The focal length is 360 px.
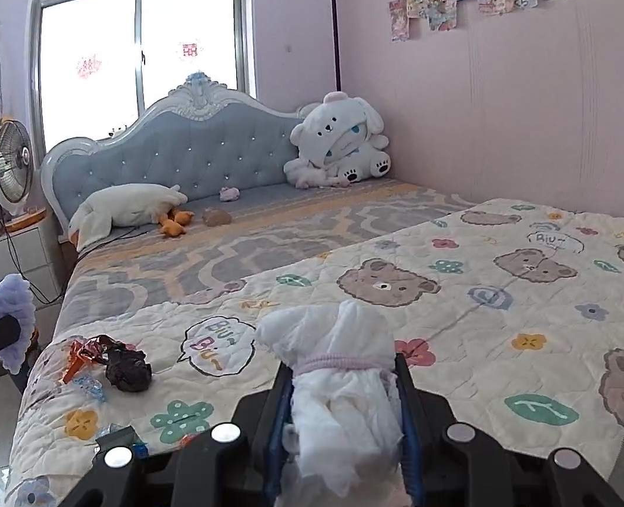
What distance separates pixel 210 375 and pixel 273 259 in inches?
22.61

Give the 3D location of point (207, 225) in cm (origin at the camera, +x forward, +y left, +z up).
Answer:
(155.2, 46.4, 12.7)

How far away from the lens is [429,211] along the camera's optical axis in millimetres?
1482

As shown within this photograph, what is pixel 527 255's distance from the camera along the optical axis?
89.2 cm

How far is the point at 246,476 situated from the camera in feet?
0.220

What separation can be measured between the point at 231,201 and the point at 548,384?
179.5cm

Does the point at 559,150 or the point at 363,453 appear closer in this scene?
the point at 363,453

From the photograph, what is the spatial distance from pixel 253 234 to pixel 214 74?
5.021 ft

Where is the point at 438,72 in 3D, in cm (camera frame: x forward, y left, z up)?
(169.1, -65.8, 98.9)

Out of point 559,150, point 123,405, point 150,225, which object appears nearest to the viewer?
point 123,405

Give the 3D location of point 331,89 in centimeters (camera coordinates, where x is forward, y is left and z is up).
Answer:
(248.9, -12.6, 121.8)

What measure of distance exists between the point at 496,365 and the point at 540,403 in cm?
10.6

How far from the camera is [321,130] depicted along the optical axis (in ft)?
6.862

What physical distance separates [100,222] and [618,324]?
198.3 cm

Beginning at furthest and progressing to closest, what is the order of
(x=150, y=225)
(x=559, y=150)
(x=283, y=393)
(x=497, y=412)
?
(x=150, y=225) > (x=559, y=150) > (x=497, y=412) > (x=283, y=393)

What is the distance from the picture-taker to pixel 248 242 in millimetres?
1263

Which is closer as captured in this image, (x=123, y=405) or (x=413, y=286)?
(x=123, y=405)

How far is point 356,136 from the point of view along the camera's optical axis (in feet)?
6.958

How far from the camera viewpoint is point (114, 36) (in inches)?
70.00

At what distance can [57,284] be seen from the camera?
61.77 inches

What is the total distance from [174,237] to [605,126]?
5.948 ft

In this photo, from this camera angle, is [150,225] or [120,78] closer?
[150,225]

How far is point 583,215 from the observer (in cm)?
114.0
